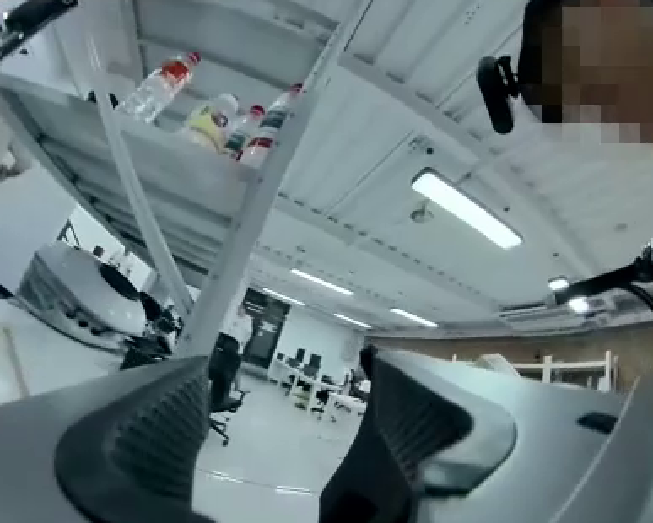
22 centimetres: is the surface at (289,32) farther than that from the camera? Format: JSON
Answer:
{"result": true}
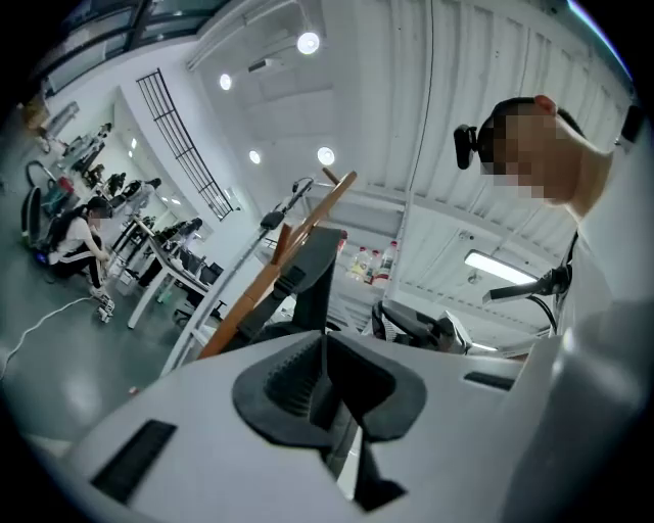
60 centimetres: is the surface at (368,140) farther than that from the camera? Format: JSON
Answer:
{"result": true}
